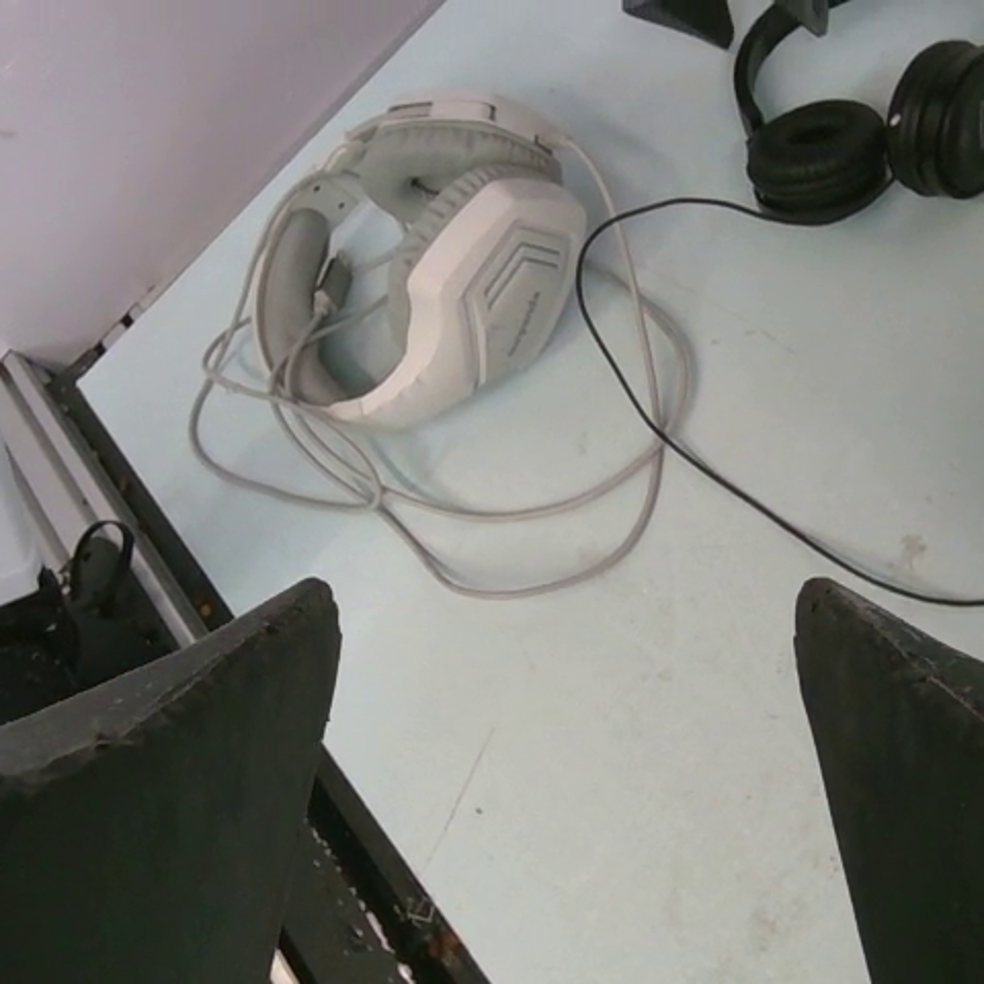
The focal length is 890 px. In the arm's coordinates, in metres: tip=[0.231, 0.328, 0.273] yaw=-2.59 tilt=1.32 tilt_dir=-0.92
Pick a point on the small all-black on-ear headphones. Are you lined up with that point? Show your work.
Small all-black on-ear headphones: at (829, 152)
Going straight down, the gripper lands at: (791, 770)
Error right in the picture ≈ 0.054 m
Error up in the picture ≈ 0.275 m
Picture right, in the arm's axes = (cos(yaw), sin(yaw)) = (cos(-2.59), sin(-2.59)) = (-0.852, -0.524)
Picture up, in the arm's axes = (-sin(yaw), cos(yaw)) = (0.524, -0.852)
Move = error right × picture right + error up × picture up = 0.054 × (-0.852, -0.524) + 0.275 × (0.524, -0.852) = (0.098, -0.263) m
New position = tip + move = (0.231, 0.328) + (0.098, -0.263) = (0.329, 0.065) m
Length of the move = √(0.098² + (-0.263)²) = 0.281 m
Lined up (within 0.02 m)? 0.281 ≥ 0.02, so no
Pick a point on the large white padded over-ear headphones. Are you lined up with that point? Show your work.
Large white padded over-ear headphones: at (447, 162)
Going straight down, the gripper lands at: (791, 770)
Error right in the picture ≈ -0.129 m
Error up in the picture ≈ 0.294 m
Picture right, in the arm's axes = (cos(yaw), sin(yaw)) = (cos(-2.59), sin(-2.59)) = (-0.852, -0.524)
Picture up, in the arm's axes = (-sin(yaw), cos(yaw)) = (0.524, -0.852)
Move = error right × picture right + error up × picture up = -0.129 × (-0.852, -0.524) + 0.294 × (0.524, -0.852) = (0.264, -0.183) m
New position = tip + move = (0.231, 0.328) + (0.264, -0.183) = (0.495, 0.145) m
Length of the move = √(0.264² + (-0.183)²) = 0.321 m
Lined up (within 0.02 m)? 0.321 ≥ 0.02, so no
